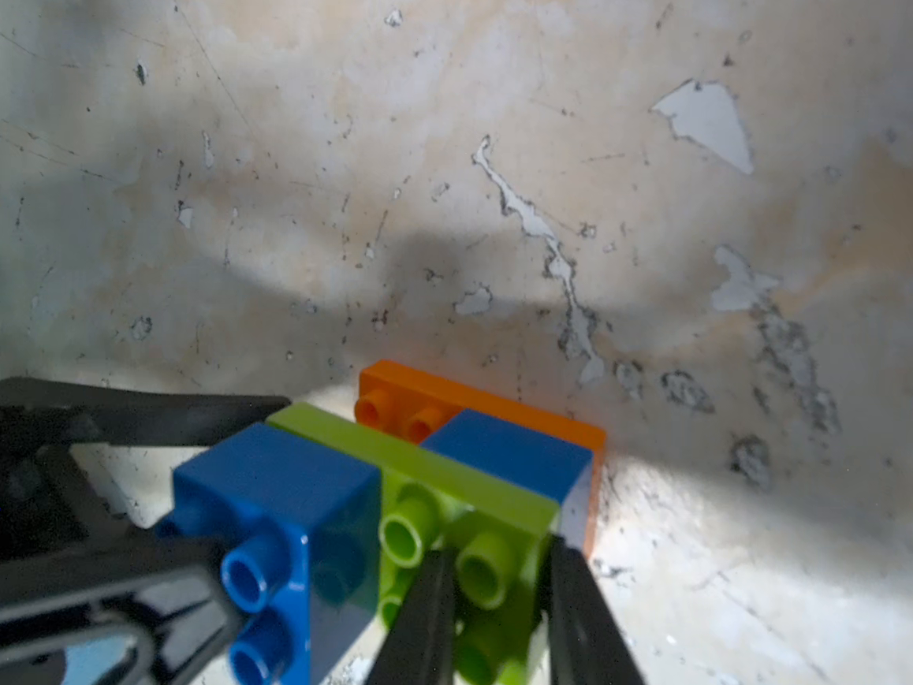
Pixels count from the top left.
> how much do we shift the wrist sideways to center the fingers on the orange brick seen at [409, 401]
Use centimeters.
The lateral offset of the orange brick seen at [409, 401] from the gripper fingertips is 1.8 cm to the left.
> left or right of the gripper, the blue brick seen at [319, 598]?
Horizontally, the blue brick seen at [319, 598] is offset from the gripper to the left.
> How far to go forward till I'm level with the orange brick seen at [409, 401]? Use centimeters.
The remaining forward travel before the fingers are even with the orange brick seen at [409, 401] is 3.3 cm.
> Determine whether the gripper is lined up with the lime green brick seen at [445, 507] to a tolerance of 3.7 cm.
yep
